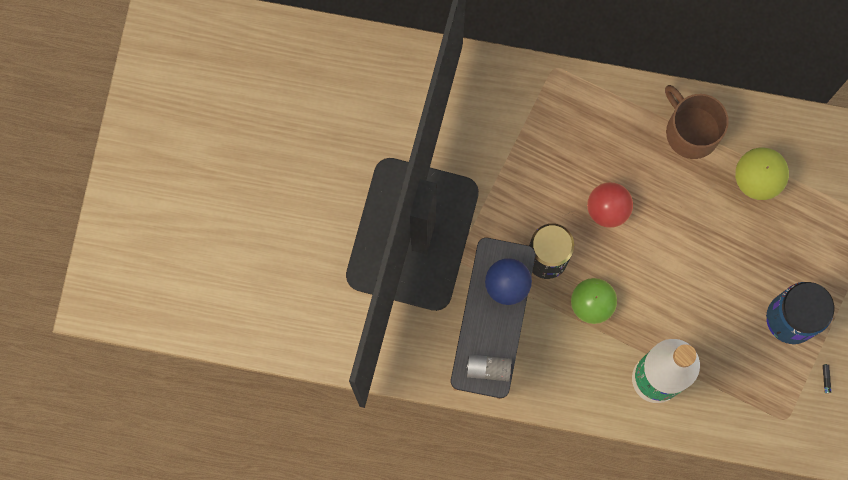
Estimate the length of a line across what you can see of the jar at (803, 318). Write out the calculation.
Physical span ≈ 8.1 cm
Edge pixels: (785, 290), (815, 335)
Span in pixels = √((815 − 785)² + (335 − 290)²) = 54 px
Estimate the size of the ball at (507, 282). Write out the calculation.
Physical span ≈ 6.5 cm
Edge pixels: (492, 298), (524, 265)
Span in pixels = √((524 − 492)² + (298 − 265)²) = 46 px
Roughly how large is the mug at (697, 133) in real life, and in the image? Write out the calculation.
Physical span ≈ 10.1 cm
Edge pixels: (696, 94), (698, 158)
Span in pixels = √((698 − 696)² + (158 − 94)²) = 64 px
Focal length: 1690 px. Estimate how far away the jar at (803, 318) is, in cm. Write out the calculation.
Distance from the camera = focal length × physical span / span in pixels = 1690 × 8.1 / 54 = 253.5 cm
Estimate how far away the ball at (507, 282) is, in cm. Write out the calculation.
Distance from the camera = focal length × physical span / span in pixels = 1690 × 6.5 / 46 = 238.8 cm
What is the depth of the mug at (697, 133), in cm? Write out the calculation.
Distance from the camera = focal length × physical span / span in pixels = 1690 × 10.1 / 64 = 266.7 cm
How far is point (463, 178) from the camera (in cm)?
267.1
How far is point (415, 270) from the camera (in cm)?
264.3
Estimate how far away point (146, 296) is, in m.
2.646
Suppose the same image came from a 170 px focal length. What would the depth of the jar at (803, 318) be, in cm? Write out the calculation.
Distance from the camera = focal length × physical span / span in pixels = 170 × 8.1 / 54 = 25.5 cm
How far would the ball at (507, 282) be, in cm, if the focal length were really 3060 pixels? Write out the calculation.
Distance from the camera = focal length × physical span / span in pixels = 3060 × 6.5 / 46 = 432.4 cm
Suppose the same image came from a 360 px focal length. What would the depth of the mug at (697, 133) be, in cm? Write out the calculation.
Distance from the camera = focal length × physical span / span in pixels = 360 × 10.1 / 64 = 56.8 cm
